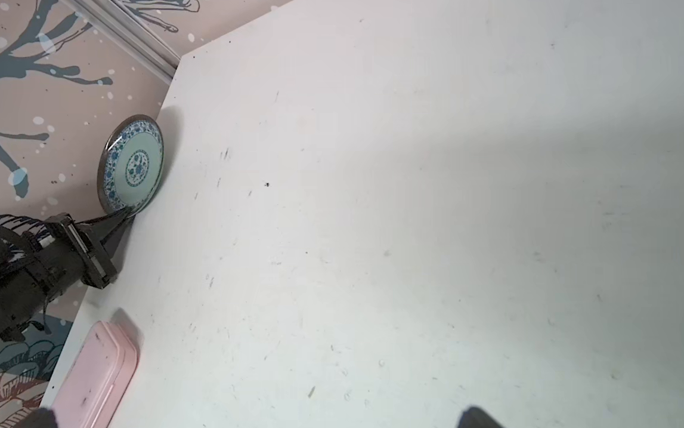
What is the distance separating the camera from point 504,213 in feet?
0.896

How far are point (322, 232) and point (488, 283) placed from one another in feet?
0.432

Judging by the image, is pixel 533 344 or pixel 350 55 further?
pixel 350 55

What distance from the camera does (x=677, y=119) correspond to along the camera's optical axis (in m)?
0.248

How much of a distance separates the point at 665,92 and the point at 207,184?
15.51 inches

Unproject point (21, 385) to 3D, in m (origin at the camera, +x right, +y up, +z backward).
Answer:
(-0.478, -0.243, -0.523)

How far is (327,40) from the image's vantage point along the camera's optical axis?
44.1 centimetres

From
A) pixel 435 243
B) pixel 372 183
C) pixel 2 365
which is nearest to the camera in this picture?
pixel 435 243

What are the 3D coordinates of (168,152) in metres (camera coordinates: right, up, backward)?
(-0.259, 0.086, -0.556)

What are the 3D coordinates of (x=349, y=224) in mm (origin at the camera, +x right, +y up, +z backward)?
(3, -7, -331)

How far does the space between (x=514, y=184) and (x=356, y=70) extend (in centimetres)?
18.8

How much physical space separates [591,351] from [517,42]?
19.8 cm

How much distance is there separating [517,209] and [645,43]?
0.113 m

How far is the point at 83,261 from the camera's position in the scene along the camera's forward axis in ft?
1.475

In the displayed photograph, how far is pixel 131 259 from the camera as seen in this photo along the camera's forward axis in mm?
497

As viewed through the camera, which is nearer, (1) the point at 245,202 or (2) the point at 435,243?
(2) the point at 435,243

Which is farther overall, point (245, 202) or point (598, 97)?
point (245, 202)

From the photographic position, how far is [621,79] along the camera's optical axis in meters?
0.269

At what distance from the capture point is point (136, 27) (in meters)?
0.629

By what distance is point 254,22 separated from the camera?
1.820 ft

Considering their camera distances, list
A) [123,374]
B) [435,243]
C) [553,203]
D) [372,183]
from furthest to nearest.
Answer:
1. [123,374]
2. [372,183]
3. [435,243]
4. [553,203]

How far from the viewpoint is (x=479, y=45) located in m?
0.330

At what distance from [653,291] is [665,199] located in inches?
1.75
